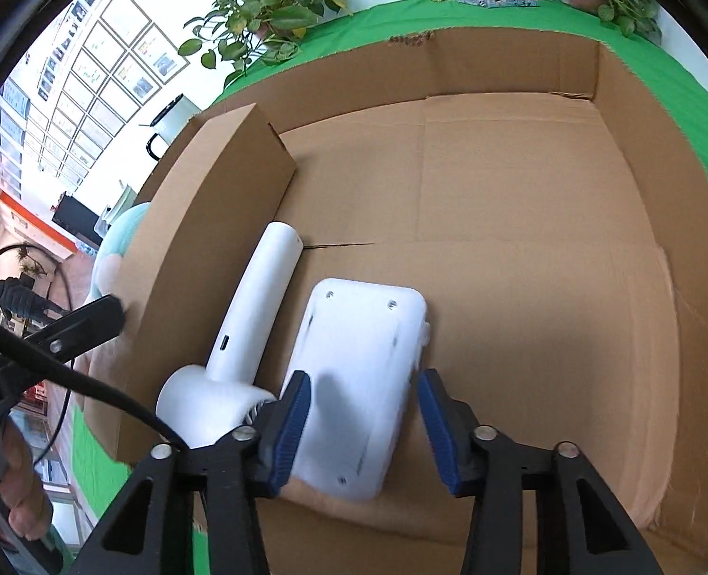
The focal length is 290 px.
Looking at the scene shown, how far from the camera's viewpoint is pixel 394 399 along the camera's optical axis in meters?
0.12

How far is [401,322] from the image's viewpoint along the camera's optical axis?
5.09 inches

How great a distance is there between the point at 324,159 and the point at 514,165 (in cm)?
16.2

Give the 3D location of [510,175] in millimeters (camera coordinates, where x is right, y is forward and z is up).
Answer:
(106, 167, 78)

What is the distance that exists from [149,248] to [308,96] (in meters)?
0.22

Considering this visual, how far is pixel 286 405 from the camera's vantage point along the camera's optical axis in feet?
0.32

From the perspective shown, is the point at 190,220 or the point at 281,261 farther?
the point at 281,261

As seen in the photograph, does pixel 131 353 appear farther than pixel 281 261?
No

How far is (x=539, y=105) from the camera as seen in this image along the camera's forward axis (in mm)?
178

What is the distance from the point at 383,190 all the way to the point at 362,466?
0.18 meters

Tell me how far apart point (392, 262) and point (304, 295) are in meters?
0.06

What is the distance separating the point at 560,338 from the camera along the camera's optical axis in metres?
0.12

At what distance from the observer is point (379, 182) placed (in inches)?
8.20

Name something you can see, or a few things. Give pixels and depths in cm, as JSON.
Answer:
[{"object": "box floor", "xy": [553, 304], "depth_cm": 12.7}, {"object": "cardboard box", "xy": [530, 257], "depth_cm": 14.2}, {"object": "white handheld fan", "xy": [250, 333], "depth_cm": 16.3}]

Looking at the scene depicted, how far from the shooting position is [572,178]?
5.77 inches

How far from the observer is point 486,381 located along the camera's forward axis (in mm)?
128

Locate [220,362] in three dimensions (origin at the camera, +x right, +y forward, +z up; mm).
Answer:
(-75, 148, -41)

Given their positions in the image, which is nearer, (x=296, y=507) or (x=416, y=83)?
(x=296, y=507)
